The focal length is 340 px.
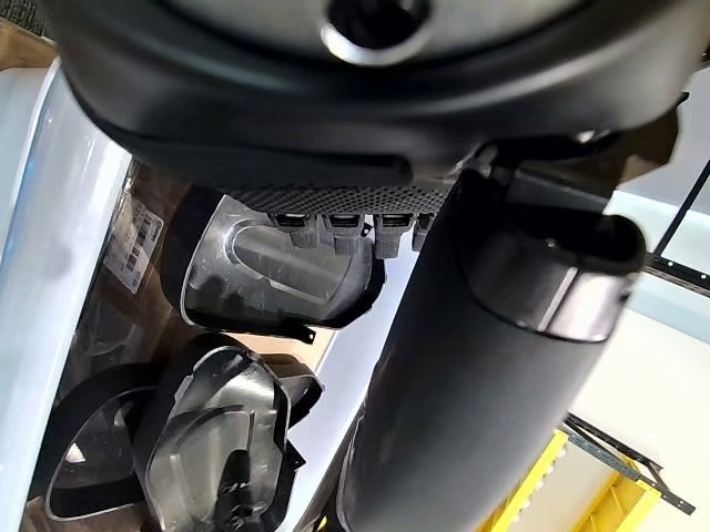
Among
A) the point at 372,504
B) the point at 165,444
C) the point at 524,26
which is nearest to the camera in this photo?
the point at 524,26

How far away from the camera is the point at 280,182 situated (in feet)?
0.209

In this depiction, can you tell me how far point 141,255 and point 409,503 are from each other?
0.306 meters

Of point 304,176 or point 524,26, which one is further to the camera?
point 304,176

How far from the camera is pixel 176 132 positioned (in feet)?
0.171

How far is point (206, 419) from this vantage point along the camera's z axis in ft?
0.991

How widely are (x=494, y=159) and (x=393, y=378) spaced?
4.9cm

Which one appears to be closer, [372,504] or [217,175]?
[217,175]

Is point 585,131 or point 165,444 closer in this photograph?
point 585,131

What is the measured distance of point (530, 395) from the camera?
0.062 m

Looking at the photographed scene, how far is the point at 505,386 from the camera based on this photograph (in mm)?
62

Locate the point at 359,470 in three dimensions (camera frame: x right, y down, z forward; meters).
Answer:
(-0.003, 0.049, 0.087)

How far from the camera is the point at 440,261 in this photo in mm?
62

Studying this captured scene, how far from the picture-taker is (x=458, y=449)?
70mm

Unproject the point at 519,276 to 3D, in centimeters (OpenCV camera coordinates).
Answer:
(2.3, -0.1, 5.3)

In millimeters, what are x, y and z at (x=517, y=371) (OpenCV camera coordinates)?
(26, 16, 60)

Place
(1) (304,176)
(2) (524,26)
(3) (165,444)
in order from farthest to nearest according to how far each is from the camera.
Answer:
(3) (165,444), (1) (304,176), (2) (524,26)

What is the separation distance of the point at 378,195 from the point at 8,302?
20.2 centimetres

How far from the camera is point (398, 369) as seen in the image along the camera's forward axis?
7.3cm

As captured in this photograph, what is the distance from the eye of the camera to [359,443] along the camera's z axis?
0.287 ft

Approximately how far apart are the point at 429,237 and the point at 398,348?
0.082ft

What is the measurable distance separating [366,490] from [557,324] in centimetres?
6.3

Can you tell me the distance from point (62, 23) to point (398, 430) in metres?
0.086
